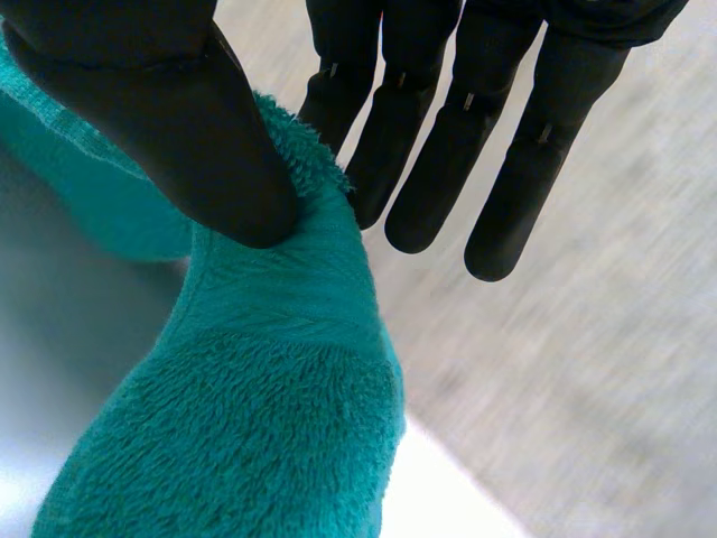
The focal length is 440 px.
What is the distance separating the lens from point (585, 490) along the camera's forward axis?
1.542ft

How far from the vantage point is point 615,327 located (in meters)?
0.467

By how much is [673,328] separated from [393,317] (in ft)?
0.985

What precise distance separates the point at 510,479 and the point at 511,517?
4.2cm

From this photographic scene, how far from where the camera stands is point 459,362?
0.530 m

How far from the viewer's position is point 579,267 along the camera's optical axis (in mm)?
484

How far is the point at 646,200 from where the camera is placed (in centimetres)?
46.7

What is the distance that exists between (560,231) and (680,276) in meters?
0.123

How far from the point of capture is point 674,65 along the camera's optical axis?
47.3 cm

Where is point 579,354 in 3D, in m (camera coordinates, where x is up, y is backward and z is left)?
(-0.097, -0.478, -0.245)

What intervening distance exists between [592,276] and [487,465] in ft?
0.811

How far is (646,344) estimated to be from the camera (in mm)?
455

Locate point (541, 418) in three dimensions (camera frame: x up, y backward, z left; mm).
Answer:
(-171, -490, -209)

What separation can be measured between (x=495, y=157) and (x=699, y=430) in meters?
0.357

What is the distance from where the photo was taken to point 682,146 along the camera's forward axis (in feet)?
1.510

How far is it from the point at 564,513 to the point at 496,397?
139 millimetres

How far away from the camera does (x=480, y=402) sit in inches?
20.40

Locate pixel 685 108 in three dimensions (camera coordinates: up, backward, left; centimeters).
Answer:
(16.7, -46.4, -35.1)
